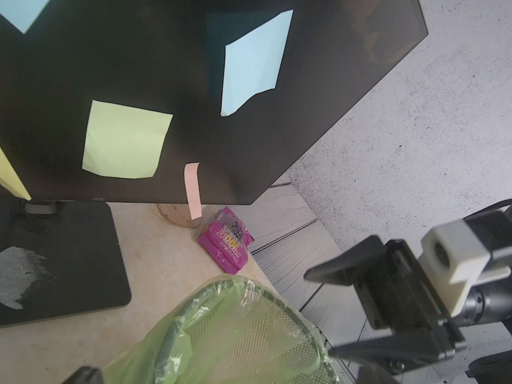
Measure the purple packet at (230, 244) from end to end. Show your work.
Physical size ≈ 14.2 cm
Opposite edges: (209, 220), (247, 262)
Size in pixels = sqrt((247 - 209)^2 + (262 - 220)^2) = 57 px
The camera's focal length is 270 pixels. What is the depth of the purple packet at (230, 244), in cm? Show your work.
Depth = focal length * physical size / size in pixels = 270 * 14.2 / 57 = 67.3 cm
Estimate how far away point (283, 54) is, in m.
0.272
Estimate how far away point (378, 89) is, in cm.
62.8
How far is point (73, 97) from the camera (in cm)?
21.3
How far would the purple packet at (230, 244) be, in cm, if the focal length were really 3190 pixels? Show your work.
Depth = focal length * physical size / size in pixels = 3190 * 14.2 / 57 = 794.7 cm
